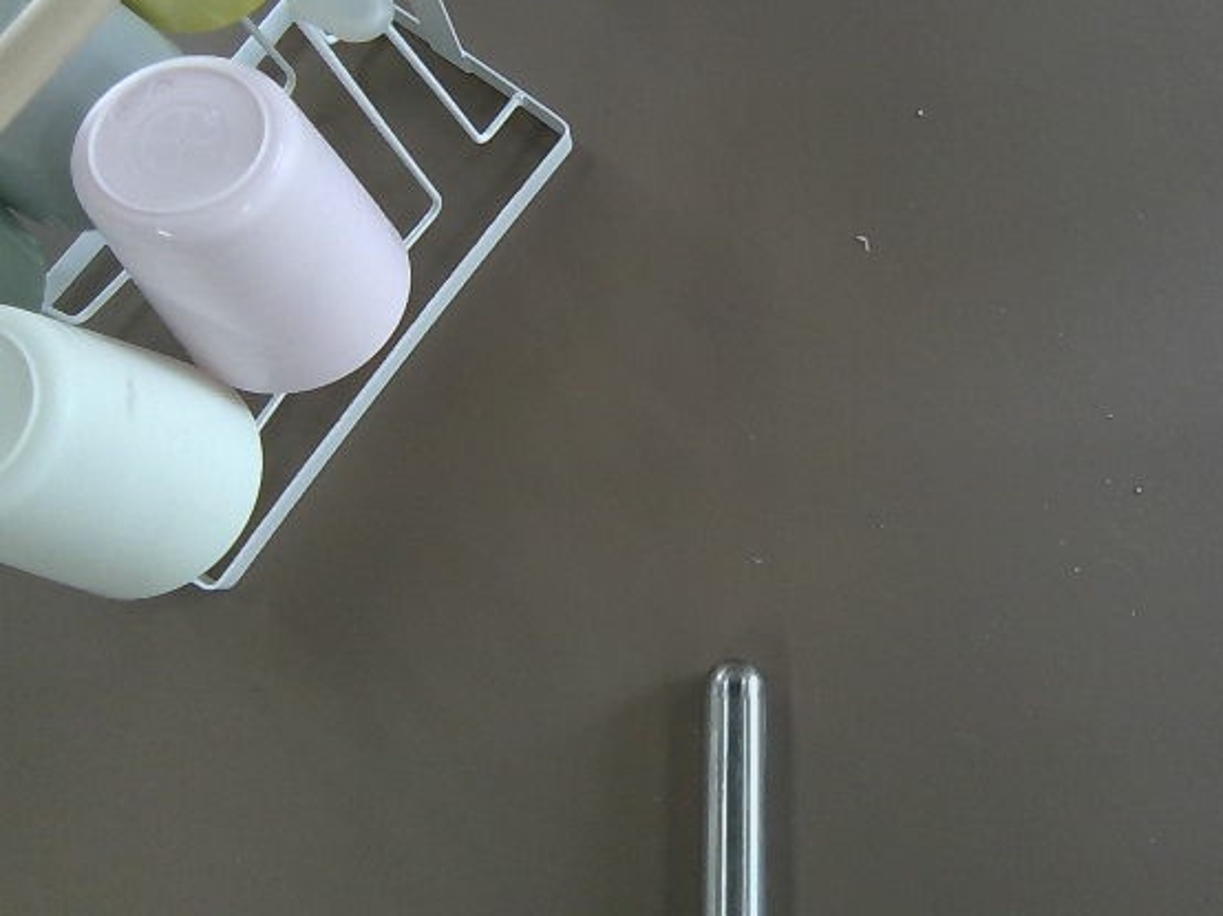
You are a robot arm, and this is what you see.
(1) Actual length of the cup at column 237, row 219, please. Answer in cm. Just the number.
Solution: 10.0
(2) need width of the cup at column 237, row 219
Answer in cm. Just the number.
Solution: 6.4
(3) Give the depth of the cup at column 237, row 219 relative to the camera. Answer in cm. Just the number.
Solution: 26.0
